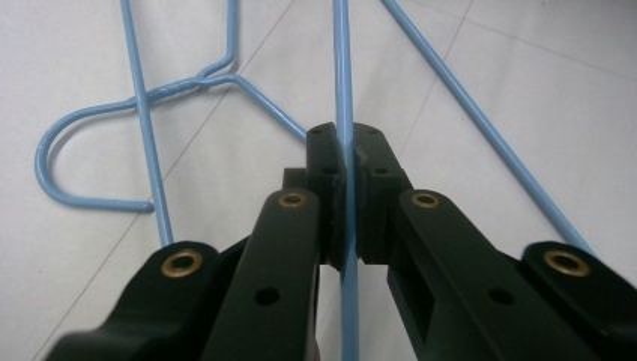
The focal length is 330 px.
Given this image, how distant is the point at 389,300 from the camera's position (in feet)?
0.428

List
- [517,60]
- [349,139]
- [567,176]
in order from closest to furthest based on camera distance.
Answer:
[349,139]
[567,176]
[517,60]

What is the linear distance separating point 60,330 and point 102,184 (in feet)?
0.200

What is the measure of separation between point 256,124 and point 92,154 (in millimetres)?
78

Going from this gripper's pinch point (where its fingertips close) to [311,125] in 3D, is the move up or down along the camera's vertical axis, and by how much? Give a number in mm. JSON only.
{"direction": "up", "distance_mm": 22}

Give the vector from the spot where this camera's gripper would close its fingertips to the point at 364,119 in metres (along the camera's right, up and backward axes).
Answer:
(0.018, 0.025, -0.052)

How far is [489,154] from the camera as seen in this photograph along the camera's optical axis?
15.2cm

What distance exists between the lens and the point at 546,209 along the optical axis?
141mm

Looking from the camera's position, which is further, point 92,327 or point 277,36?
point 277,36

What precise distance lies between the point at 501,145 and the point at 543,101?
0.037 metres

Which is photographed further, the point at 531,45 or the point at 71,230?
the point at 531,45

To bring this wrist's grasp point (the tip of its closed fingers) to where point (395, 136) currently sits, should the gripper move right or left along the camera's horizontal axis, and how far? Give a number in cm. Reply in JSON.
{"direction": "right", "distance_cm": 3.2}

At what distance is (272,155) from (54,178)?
0.101 meters

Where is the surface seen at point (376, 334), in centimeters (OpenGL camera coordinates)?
(2.3, -6.0, -12.6)

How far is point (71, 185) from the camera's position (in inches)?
5.83

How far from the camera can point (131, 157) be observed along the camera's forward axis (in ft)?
0.501

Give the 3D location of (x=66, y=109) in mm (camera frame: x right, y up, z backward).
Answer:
(-126, 36, -162)

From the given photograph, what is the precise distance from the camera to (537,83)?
16.6 centimetres

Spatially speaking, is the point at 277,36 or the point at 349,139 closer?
the point at 349,139

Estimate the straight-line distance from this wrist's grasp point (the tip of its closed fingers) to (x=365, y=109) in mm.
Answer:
65

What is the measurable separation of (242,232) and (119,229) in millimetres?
54

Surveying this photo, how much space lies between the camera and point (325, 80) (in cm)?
16.7

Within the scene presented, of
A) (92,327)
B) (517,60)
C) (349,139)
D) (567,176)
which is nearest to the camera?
(349,139)

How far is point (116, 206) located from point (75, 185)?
24mm

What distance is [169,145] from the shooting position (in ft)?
0.509

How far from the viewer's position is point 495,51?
0.567 feet

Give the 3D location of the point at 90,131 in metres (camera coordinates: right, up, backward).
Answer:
(-0.111, 0.024, -0.158)
